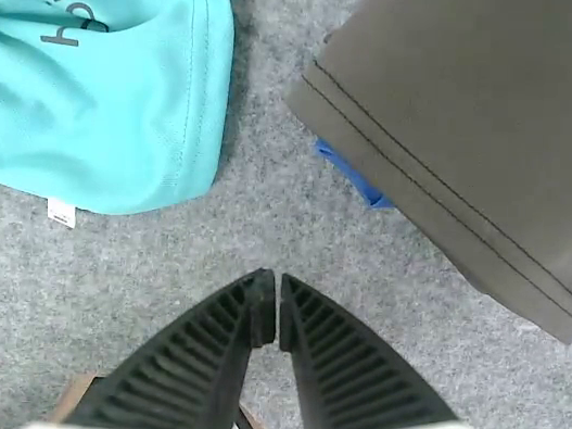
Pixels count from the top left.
| the dark grey-brown shirt located at (495, 106) depth estimate | 7 inches. |
| the spot at (467, 104) range from camera | 7 inches. |
| range to the spot at (199, 269) | 10 inches. |
